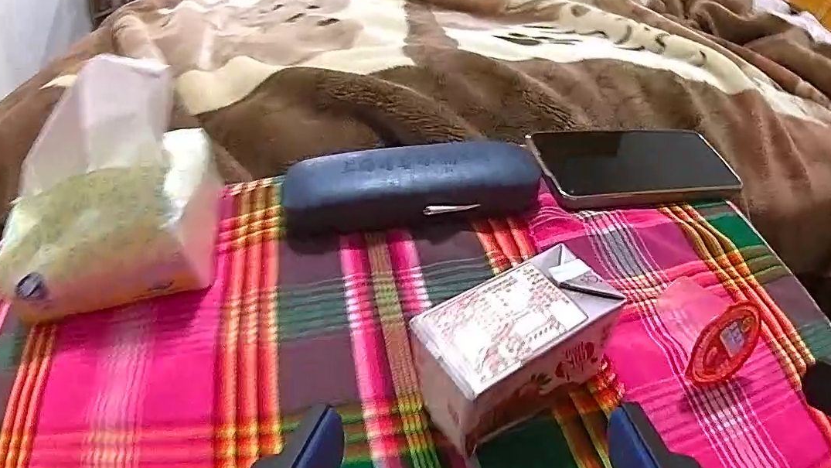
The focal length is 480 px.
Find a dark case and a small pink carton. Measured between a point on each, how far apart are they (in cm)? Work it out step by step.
Dark case: pixel (388, 187), depth ≈ 24.6 cm
Small pink carton: pixel (495, 351), depth ≈ 14.6 cm
Gap in the image plane ≈ 9.0 cm
Depth gap = 24.6 - 14.6 = 10.0 cm
Distance = √(gap in the image plane² + depth gap²) = √(9.0² + 10.0²) = 13.5 cm
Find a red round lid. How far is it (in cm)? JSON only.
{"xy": [727, 341], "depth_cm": 18.6}
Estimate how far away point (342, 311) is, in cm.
21.7
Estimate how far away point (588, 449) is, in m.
0.18
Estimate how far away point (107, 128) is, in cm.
17.2
